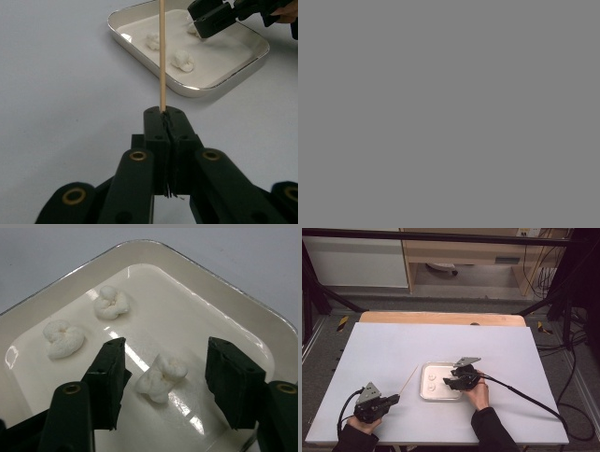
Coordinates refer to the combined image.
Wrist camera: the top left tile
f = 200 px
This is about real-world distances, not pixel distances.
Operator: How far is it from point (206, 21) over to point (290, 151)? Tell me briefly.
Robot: As the crow flies, point (206, 21) to point (290, 151) is 5.9 inches.
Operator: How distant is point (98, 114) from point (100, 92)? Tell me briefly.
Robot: Straight-line distance, point (100, 92) to point (98, 114): 1.0 inches.
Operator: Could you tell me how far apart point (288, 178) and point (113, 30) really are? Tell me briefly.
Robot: As the crow flies, point (288, 178) to point (113, 30) is 8.1 inches.
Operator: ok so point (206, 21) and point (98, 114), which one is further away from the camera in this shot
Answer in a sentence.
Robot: Seen from the camera, of point (206, 21) and point (98, 114) the further one is point (206, 21).
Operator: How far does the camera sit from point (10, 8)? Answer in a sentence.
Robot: As far as I can tell, point (10, 8) is 9.6 inches from the camera.
